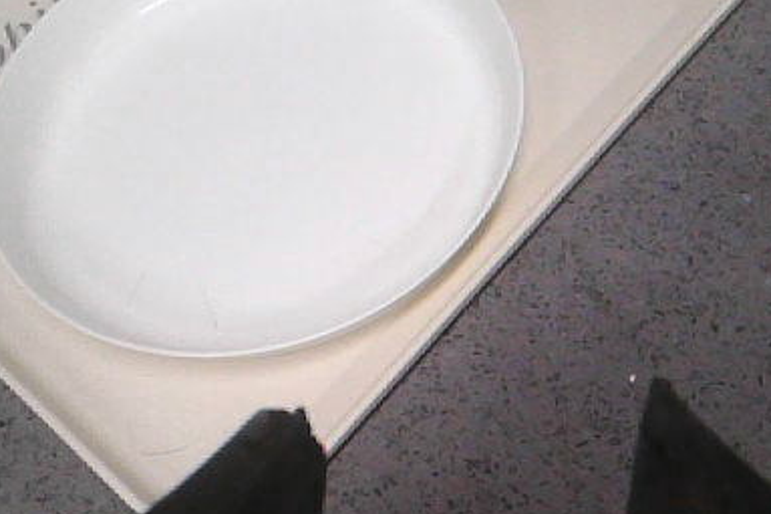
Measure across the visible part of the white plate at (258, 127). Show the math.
Actual span ≈ 18.2 cm
Edge pixels: (4, 257), (497, 10)
Apparent span = √((497 - 4)² + (257 - 10)²) = 551 px
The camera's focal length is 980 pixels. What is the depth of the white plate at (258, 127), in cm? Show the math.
Distance = focal length · actual span / apparent span = 980 · 18.2 / 551 = 32.4 cm
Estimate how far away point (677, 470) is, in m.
0.10
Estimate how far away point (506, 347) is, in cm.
30.5
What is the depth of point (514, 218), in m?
0.32
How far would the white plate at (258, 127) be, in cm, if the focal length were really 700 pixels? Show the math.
Distance = focal length · actual span / apparent span = 700 · 18.2 / 551 = 23.1 cm
